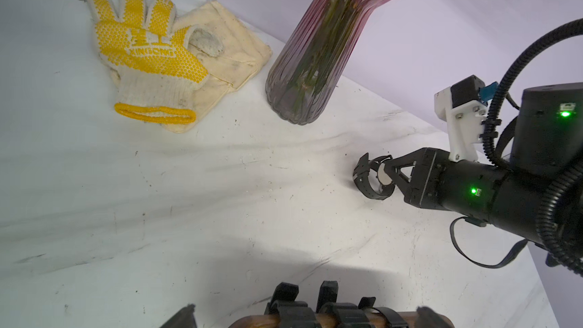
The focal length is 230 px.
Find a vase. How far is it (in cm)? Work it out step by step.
Location: (312, 59)
Edge pixels: (298, 24), (348, 57)
Apparent span = √((348 − 298)² + (57 − 24)²) = 60 px
True span ≈ 7.5 cm
Depth = focal length × true span / apparent span = 230 × 7.5 / 60 = 28.8 cm
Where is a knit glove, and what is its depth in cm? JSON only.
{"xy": [161, 72], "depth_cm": 27.6}
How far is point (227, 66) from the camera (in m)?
0.349
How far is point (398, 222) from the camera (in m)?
0.413
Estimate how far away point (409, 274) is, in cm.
37.8
